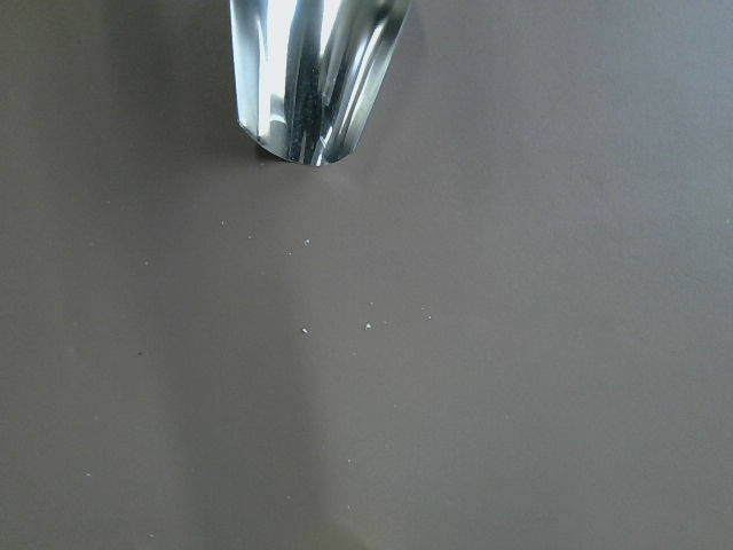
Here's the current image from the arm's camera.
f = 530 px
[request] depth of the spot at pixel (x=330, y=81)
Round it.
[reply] About 29 cm.
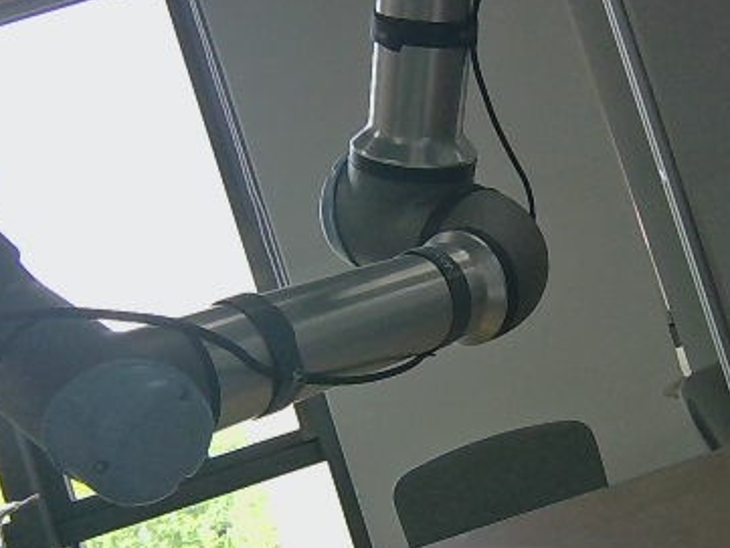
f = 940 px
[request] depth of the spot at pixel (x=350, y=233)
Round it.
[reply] About 87 cm.
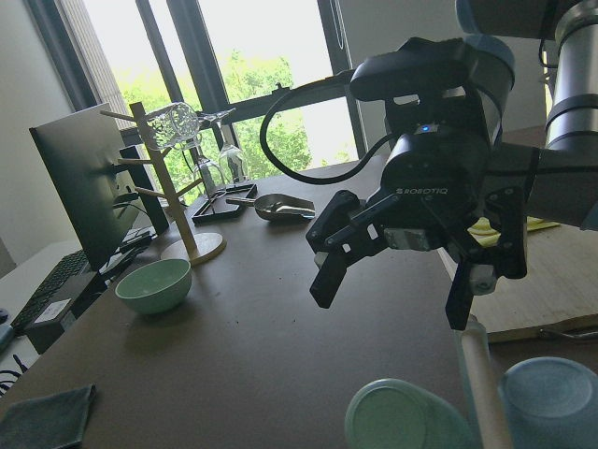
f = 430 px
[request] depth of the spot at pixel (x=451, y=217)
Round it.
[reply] About 28 cm.
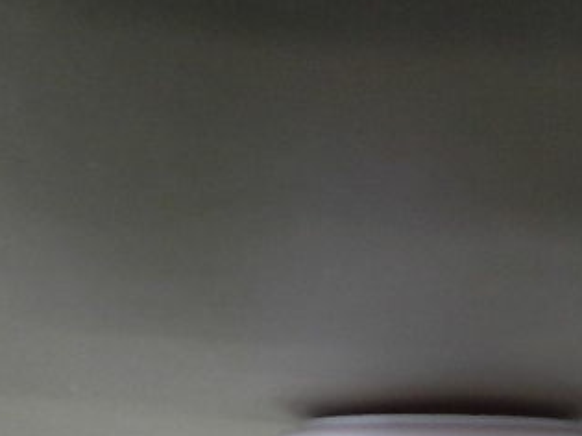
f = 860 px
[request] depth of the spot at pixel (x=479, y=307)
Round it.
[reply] About 8 cm.
